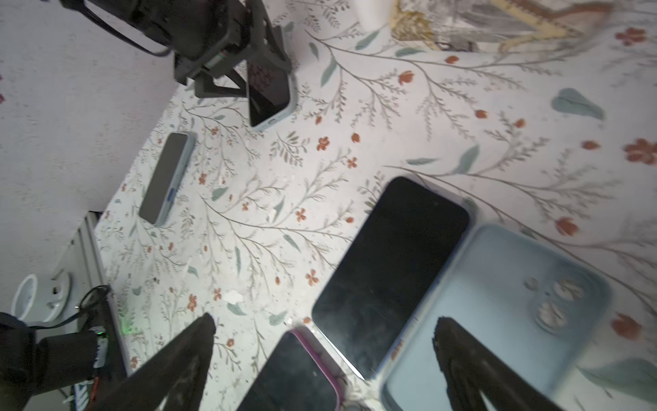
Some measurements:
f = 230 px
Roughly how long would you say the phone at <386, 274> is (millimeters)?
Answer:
Probably 147 mm.
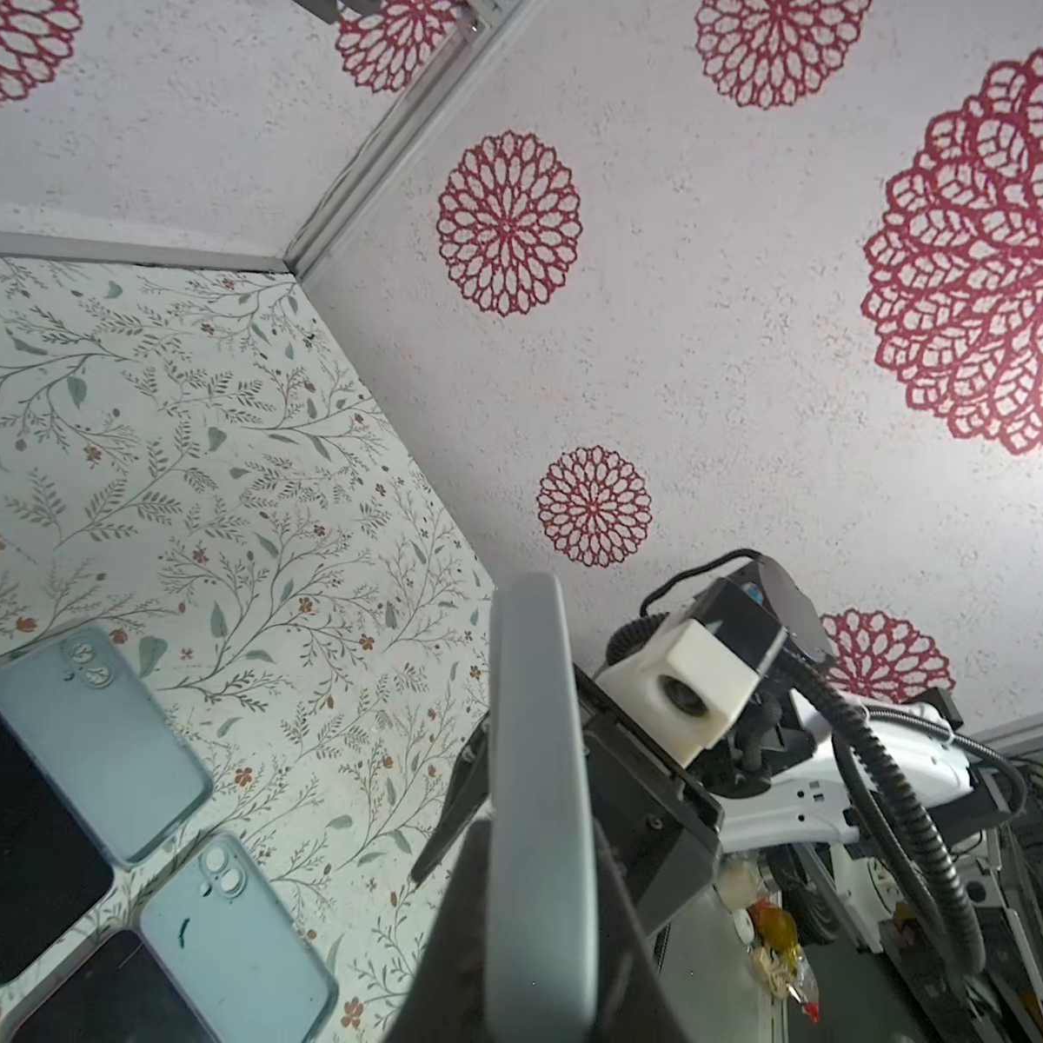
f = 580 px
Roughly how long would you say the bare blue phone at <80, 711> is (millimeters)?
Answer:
Probably 144 mm.
